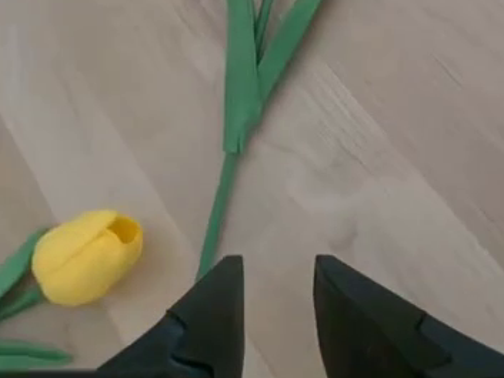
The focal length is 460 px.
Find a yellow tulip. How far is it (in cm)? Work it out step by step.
Location: (87, 256)
Edge pixels: (37, 282), (141, 232)
Size in pixels = √((141 − 37)² + (282 − 232)²) = 115 px
True size ≈ 4.4 cm
Distance = focal length × true size ÷ size in pixels = 460 × 4.4 ÷ 115 = 17.6 cm
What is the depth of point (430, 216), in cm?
18.1
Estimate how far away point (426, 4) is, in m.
0.201
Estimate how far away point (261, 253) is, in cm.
19.1
